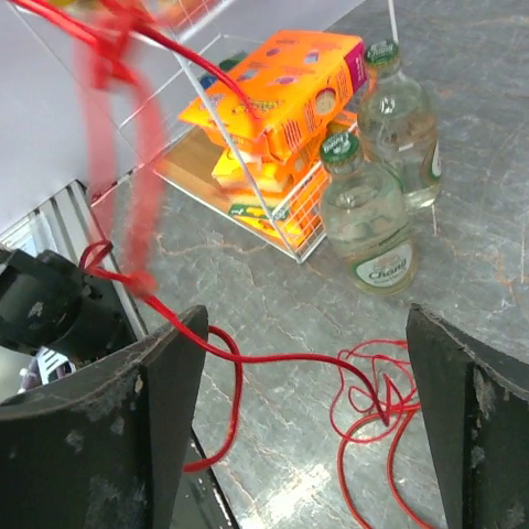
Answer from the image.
Compared with panning left, does panning the camera right carry more or less chance of the bottle at [364, 214] blocking the middle of the view?
More
Is the pixel column number of the bottle at [364, 214] lower than that of the image's centre column?
No
